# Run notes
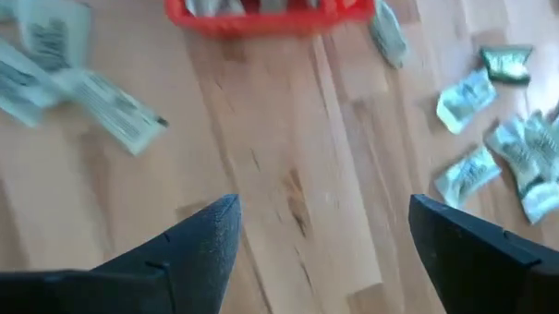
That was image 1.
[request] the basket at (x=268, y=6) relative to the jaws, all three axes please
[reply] It needs 3.2 cm left, 7.9 cm up and 13.0 cm forward.
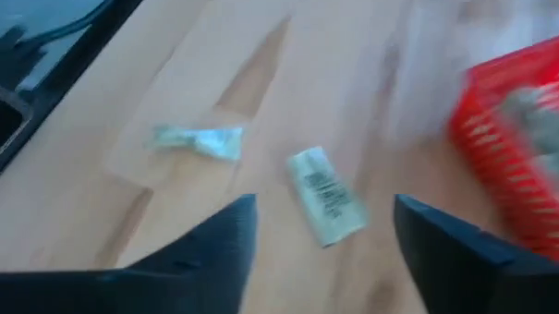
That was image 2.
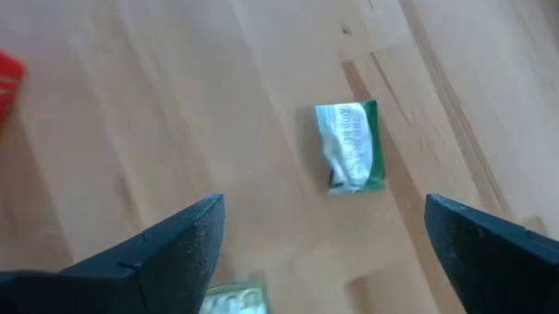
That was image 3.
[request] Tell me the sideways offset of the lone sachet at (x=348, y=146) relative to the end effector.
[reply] Looks like 1.6 cm right.
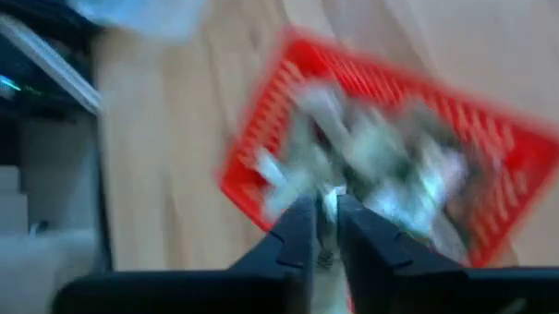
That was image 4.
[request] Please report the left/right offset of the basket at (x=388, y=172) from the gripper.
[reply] Roughly 3.8 cm right for the basket at (x=388, y=172).
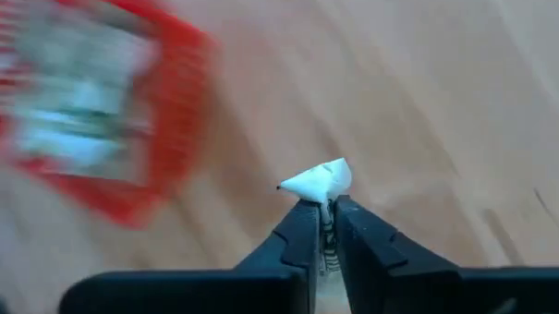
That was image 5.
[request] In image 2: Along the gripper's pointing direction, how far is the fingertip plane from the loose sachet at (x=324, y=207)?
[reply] Close to 7.8 cm.
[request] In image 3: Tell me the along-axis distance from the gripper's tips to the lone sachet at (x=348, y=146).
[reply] Approx. 5.9 cm.
